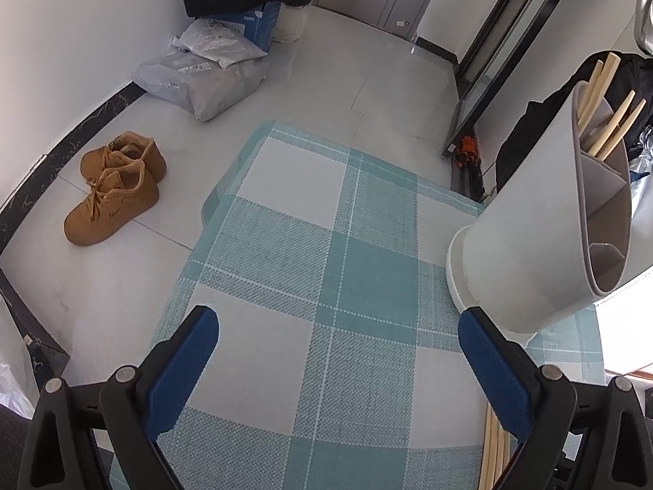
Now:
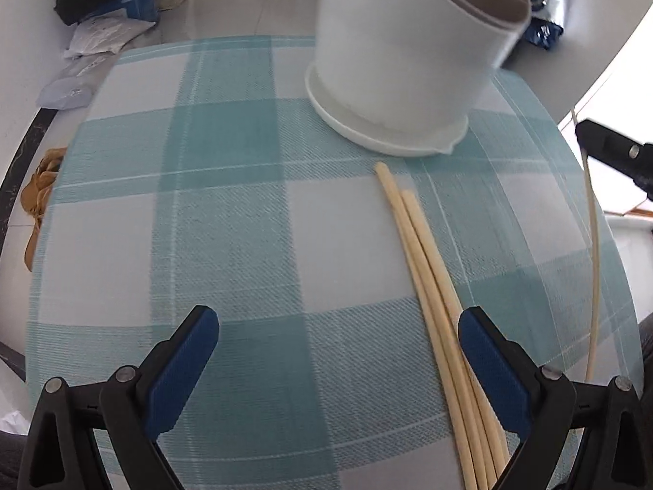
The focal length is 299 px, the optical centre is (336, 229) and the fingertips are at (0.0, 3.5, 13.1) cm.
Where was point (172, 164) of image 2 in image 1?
[330, 297]
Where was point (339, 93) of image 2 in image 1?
[473, 283]
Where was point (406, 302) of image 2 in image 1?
[472, 449]
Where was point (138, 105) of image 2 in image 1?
[296, 208]
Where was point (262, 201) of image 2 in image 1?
[397, 359]
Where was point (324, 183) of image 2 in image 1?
[441, 353]
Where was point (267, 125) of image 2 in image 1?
[409, 286]
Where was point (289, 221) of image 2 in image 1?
[413, 379]
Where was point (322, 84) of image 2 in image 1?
[462, 269]
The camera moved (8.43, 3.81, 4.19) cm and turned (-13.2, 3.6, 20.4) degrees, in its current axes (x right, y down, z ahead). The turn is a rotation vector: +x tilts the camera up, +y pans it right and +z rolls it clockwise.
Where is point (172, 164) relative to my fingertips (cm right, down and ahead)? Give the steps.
Same point in image 1: (330, 297)
Lens distortion: too large to triangulate
Depth by eye ~ 14.7 cm
Right of the camera ~ -9.2 cm
Down from the camera ~ -3.7 cm
From the fingertips = (right, down, depth) - fingertips = (-9.2, -3.7, 14.7) - (0.0, 3.5, 13.1) = (-9.2, -7.2, 1.6) cm
Between the fingers? no
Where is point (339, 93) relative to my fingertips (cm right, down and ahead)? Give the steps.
Same point in image 1: (473, 283)
Lens distortion: too large to triangulate
Depth by eye ~ 15.0 cm
Right of the camera ~ 0.1 cm
Down from the camera ~ -7.4 cm
From the fingertips = (right, down, depth) - fingertips = (0.1, -7.4, 15.0) - (0.0, 3.5, 13.1) = (0.1, -10.9, 1.9) cm
Between the fingers? no
